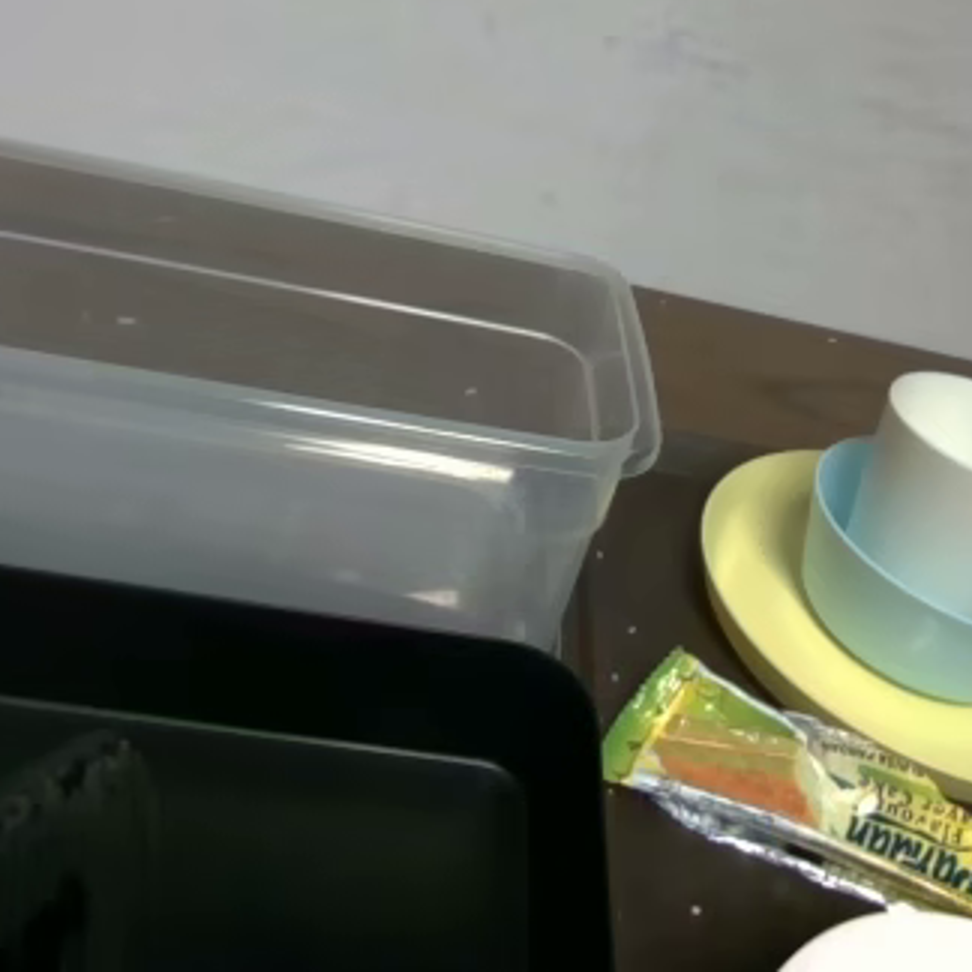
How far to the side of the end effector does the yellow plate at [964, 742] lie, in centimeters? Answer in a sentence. Centering the tool tip on the yellow plate at [964, 742] calls for a sideways translation of 13 cm to the right.
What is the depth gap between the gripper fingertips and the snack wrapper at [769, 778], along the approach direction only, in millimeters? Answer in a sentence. The forward offset of the snack wrapper at [769, 778] from the gripper's fingertips along the gripper's axis is 153 mm.
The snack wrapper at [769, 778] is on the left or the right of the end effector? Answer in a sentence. The snack wrapper at [769, 778] is positioned to the gripper's right.
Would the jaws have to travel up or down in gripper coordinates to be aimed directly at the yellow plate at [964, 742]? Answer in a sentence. To aim directly at the yellow plate at [964, 742], the end effector must shift, in its own frame, down.
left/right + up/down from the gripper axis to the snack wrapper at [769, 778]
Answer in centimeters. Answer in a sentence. In the gripper frame, pointing the fingers straight at the snack wrapper at [769, 778] calls for a shift of 6 cm to the right and 16 cm down.
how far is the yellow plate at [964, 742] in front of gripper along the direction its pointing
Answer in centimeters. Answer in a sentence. Only counting the approach direction, the yellow plate at [964, 742] is forward of the fingertip plane by 18 cm.
